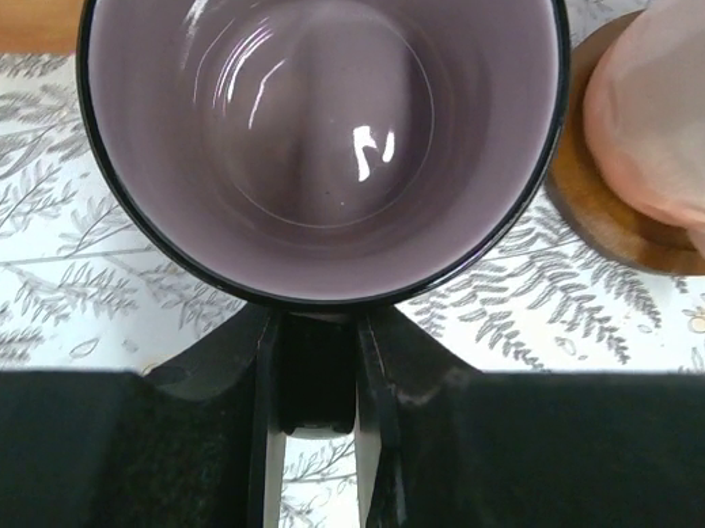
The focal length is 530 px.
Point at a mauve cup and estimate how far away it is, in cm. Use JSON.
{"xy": [322, 63], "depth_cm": 13.7}
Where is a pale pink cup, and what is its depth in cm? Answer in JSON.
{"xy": [675, 92], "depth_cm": 14.5}
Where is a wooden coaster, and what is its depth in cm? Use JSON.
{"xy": [621, 232], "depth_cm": 20.2}
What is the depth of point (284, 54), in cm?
13.6
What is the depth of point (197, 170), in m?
0.125
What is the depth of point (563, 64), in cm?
9.4
